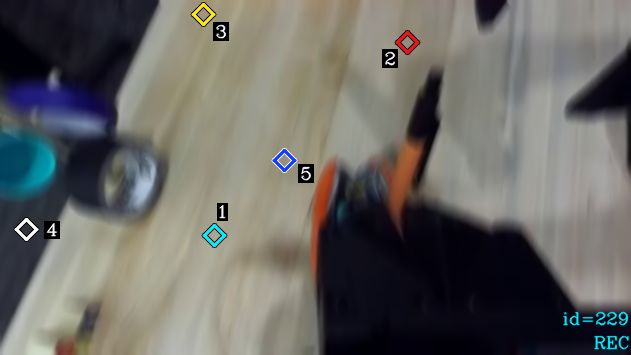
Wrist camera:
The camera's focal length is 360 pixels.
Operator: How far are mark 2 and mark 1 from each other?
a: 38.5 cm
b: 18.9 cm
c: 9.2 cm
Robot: a
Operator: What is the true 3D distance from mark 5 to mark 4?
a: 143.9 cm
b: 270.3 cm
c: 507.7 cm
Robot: a
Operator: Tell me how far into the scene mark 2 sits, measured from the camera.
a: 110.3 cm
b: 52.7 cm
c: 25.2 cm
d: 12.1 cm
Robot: b
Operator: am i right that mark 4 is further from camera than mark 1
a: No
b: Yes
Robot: b
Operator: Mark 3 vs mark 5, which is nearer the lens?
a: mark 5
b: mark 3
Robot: a
